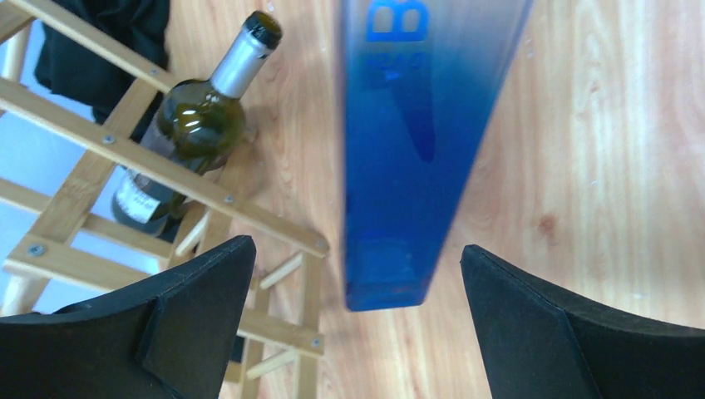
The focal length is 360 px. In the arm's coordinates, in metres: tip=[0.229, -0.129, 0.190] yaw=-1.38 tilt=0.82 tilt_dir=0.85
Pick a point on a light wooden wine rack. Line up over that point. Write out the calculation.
Light wooden wine rack: pixel (42, 259)
Where the gripper would land: (479, 181)
Offset right in the image: about -0.198 m
Offset up in the image: about -0.037 m
Image right, in the arm's axes = (cos(yaw), sin(yaw)) = (cos(-1.38), sin(-1.38)) = (0.190, -0.982)
Image up, in the arm's axes = (-sin(yaw), cos(yaw)) = (0.982, 0.190)
Move = offset right * image right + offset up * image up = -0.198 * (0.190, -0.982) + (-0.037) * (0.982, 0.190) = (-0.074, 0.187) m
Target = tip + move = (0.229, -0.129) + (-0.074, 0.187) = (0.155, 0.058) m
Length of the move = sqrt((-0.074)^2 + 0.187^2) = 0.201 m
Lined up to begin with (within 0.02 m)? 0.201 >= 0.02, so no
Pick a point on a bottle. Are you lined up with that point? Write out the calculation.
Bottle: pixel (194, 132)
Where the gripper would land: (479, 181)
Offset right in the image: about -0.223 m
Offset up in the image: about 0.034 m
Image right, in the arm's axes = (cos(yaw), sin(yaw)) = (cos(-1.38), sin(-1.38)) = (0.190, -0.982)
Image up, in the arm's axes = (-sin(yaw), cos(yaw)) = (0.982, 0.190)
Move = offset right * image right + offset up * image up = -0.223 * (0.190, -0.982) + 0.034 * (0.982, 0.190) = (-0.009, 0.225) m
Target = tip + move = (0.229, -0.129) + (-0.009, 0.225) = (0.220, 0.096) m
Length of the move = sqrt((-0.009)^2 + 0.225^2) = 0.225 m
Lined up (within 0.02 m)? 0.225 >= 0.02, so no
